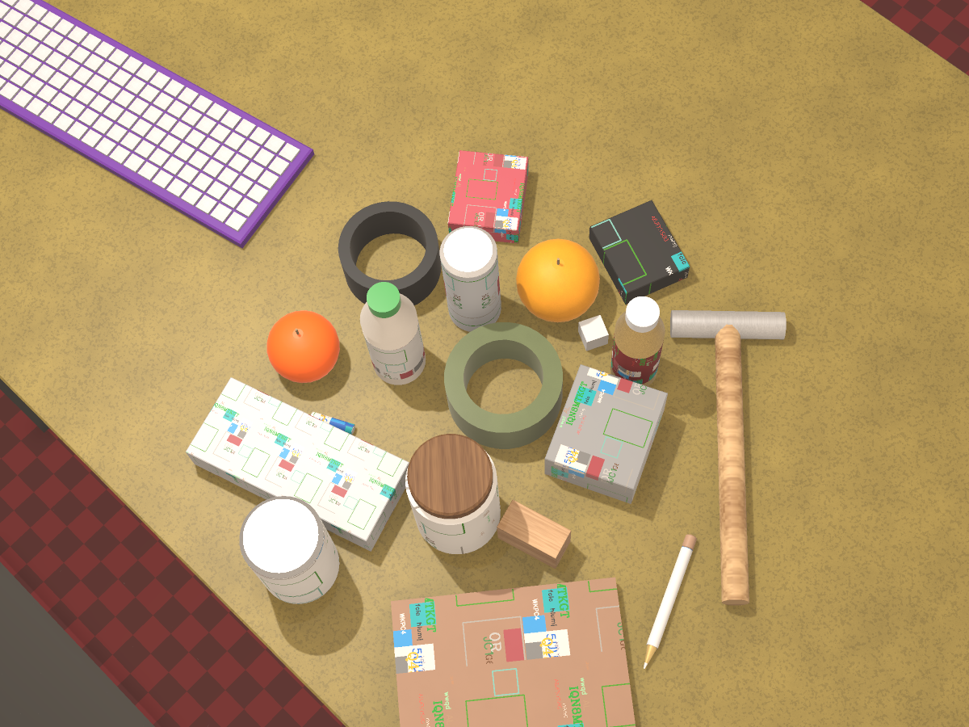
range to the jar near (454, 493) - 1.22 m.
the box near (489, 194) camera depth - 1.44 m.
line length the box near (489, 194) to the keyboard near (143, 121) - 0.38 m.
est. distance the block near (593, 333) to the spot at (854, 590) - 0.34 m.
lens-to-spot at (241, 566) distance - 1.33 m.
